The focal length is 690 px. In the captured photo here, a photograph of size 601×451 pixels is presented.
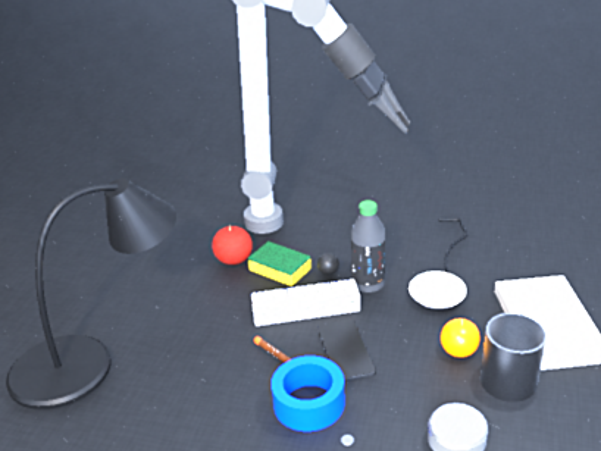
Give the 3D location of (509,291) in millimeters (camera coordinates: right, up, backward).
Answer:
(388, -123, -1251)

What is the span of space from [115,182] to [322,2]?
0.466 metres

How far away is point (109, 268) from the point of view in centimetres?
139.6

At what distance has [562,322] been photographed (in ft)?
3.841

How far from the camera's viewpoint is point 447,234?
1425 millimetres

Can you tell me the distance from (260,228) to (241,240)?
0.117m

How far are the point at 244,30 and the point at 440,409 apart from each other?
0.732 m

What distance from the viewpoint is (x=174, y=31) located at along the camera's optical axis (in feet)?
8.664

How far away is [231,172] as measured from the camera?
170.1 cm

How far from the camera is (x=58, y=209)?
1035mm

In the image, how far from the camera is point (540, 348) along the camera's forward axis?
0.982 meters

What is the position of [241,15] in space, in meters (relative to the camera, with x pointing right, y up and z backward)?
(-0.101, 0.367, -1.236)

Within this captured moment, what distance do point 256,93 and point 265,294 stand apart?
0.378m

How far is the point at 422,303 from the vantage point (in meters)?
1.212
